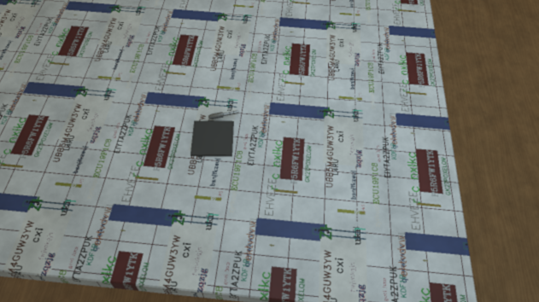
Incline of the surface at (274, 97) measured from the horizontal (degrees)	0°
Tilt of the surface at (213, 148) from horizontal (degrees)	0°
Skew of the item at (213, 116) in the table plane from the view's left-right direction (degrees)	13°
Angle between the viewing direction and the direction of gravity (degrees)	32°
